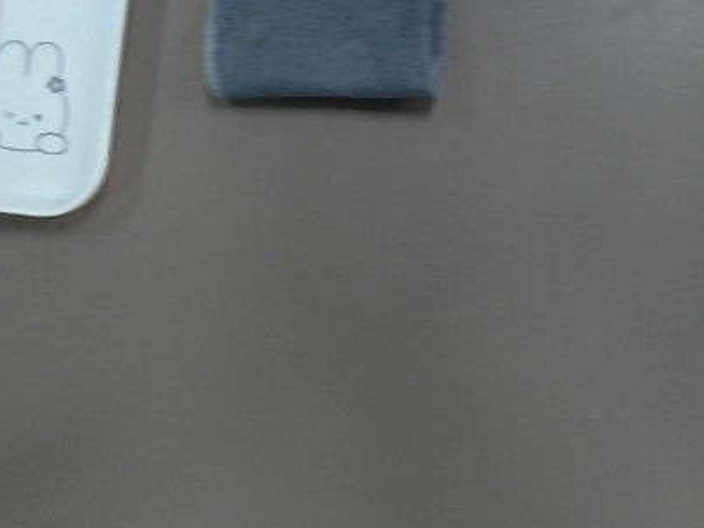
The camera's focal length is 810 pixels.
**Give the depth of the spot at pixel (97, 351) relative to the camera. [centimeters]**
45.9 centimeters

**Depth estimate for the spot at pixel (689, 393), please. [centimeters]**
39.9 centimeters

**From where this photo was taken, how far away is the spot at pixel (399, 462) in centimeters?**
42.4 centimeters

